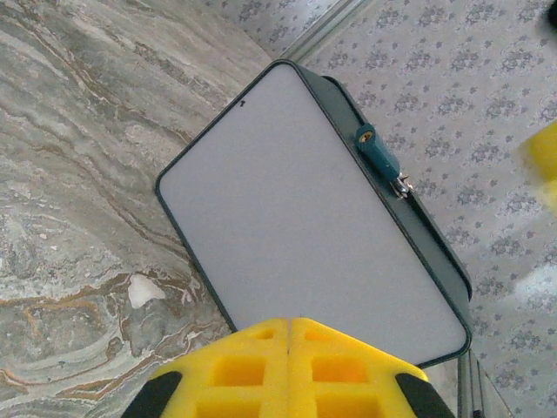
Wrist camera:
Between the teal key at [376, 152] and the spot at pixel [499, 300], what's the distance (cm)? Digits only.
65.6

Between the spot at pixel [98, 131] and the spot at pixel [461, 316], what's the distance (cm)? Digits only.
23.1

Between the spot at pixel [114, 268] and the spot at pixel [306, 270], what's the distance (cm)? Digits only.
10.0

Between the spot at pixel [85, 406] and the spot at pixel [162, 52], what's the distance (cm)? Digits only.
31.8

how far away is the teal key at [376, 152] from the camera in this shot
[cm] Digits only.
16.8

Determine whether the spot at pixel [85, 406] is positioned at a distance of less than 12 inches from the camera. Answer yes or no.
yes

